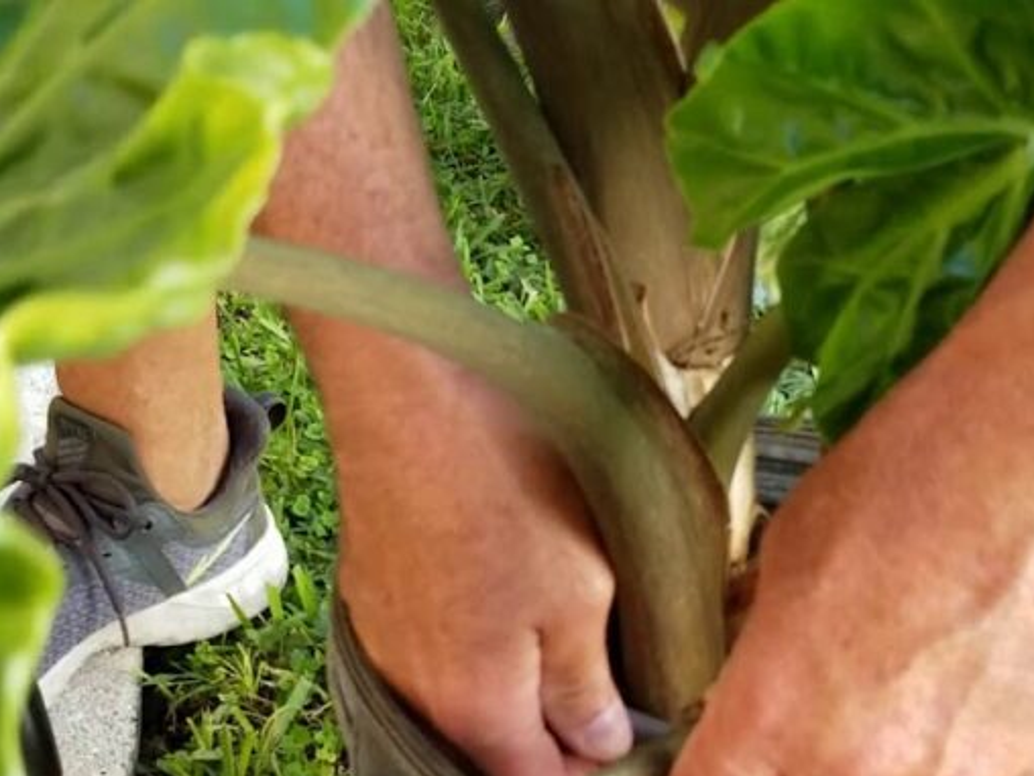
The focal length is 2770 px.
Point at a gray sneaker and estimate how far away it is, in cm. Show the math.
Location: (145, 538)
Edges: (7, 506), (283, 542)
Span in pixels = √((283 − 7)² + (542 − 506)²) = 278 px
Actual span ≈ 11.0 cm
Distance from the camera = focal length × actual span ÷ span in pixels = 2770 × 11.0 ÷ 278 = 109.6 cm
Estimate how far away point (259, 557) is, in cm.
110.9
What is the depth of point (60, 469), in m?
1.103
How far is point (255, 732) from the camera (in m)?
1.048
